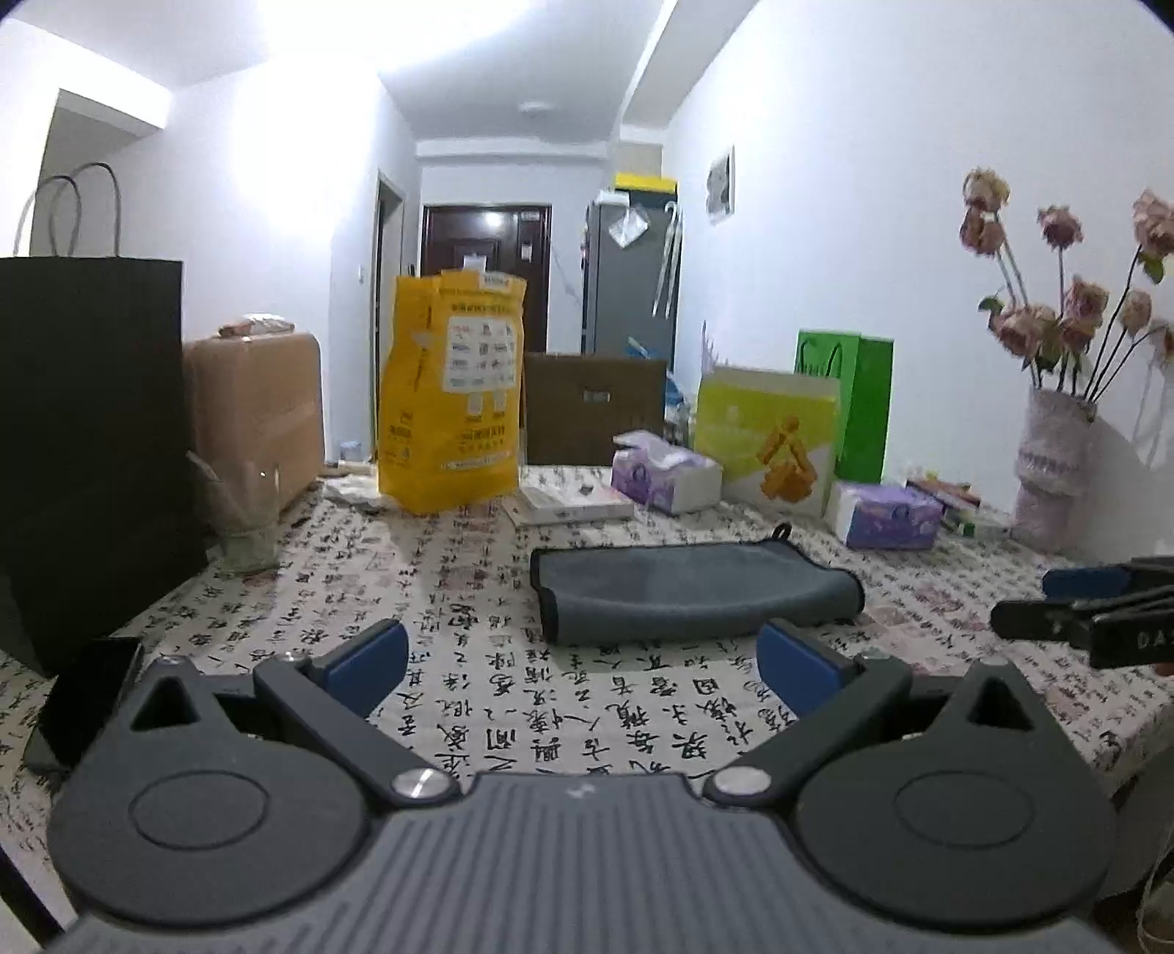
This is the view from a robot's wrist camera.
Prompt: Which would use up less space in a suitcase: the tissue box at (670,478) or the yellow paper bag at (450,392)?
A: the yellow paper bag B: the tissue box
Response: B: the tissue box

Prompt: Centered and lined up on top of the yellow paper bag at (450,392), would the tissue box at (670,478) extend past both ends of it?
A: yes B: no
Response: B: no

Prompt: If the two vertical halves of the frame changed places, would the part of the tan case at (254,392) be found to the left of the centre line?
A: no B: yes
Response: A: no

